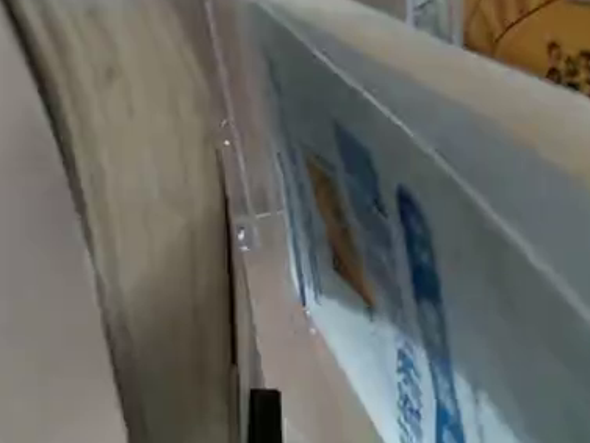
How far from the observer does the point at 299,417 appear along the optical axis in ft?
1.771

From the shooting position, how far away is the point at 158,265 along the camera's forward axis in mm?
83

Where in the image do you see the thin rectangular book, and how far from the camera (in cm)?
(130, 232), 8.2 cm

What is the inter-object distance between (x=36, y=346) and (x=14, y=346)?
0.051 ft

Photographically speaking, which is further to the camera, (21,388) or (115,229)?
(21,388)

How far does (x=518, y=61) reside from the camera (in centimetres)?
14.3

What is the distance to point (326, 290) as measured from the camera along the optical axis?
10.85 inches

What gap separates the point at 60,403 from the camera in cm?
48.4

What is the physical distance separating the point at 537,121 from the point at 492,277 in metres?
0.031

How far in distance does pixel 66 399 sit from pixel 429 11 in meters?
0.432

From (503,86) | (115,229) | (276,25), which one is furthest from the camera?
(276,25)

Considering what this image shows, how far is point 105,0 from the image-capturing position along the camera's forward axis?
8.4 centimetres

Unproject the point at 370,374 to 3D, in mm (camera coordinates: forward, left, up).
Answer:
(245, -30, -61)

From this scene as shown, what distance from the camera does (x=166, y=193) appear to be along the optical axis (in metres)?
0.084

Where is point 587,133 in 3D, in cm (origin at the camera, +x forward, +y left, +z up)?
(10.7, -5.1, 1.5)

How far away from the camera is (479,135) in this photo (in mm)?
121

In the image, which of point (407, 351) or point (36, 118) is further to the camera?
point (36, 118)

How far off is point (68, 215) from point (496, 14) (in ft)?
1.036
